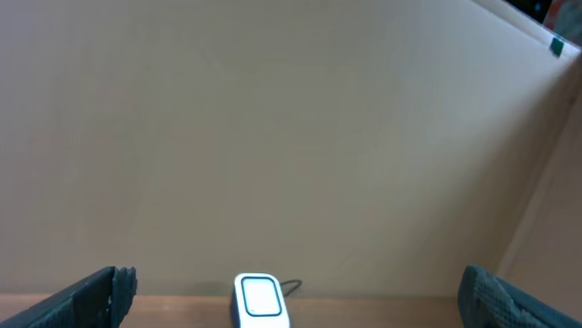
Measured from the camera, pixel (428, 159) sits behind pixel (126, 53) by twenty-five centimetres.
The distance separating pixel (126, 53) and pixel (384, 96) is roughly forty-seven centimetres.
The camera sees pixel (449, 193) at a depth of eighty-two centimetres.
The z-distance from the camera to pixel (384, 96) is sixty-seven centimetres.
Pixel (532, 24) has a depth from the camera of seventy-two centimetres.
